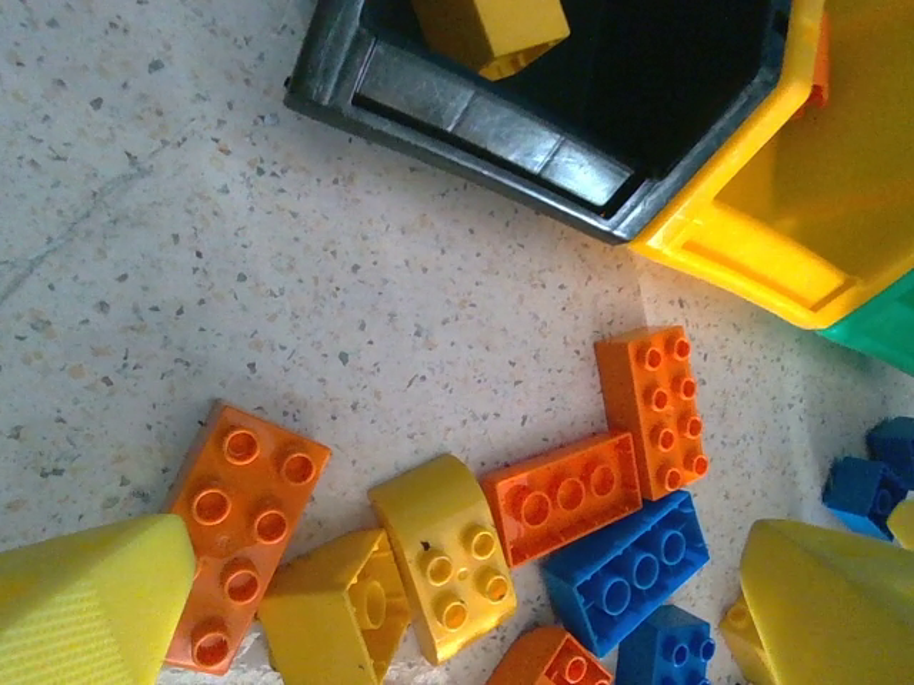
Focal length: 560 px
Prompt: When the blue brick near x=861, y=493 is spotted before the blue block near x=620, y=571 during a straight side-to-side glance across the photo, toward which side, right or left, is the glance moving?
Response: left

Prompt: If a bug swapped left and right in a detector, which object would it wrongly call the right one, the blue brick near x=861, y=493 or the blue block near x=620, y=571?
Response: the blue block

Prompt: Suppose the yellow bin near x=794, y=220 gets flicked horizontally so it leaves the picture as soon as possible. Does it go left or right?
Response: right

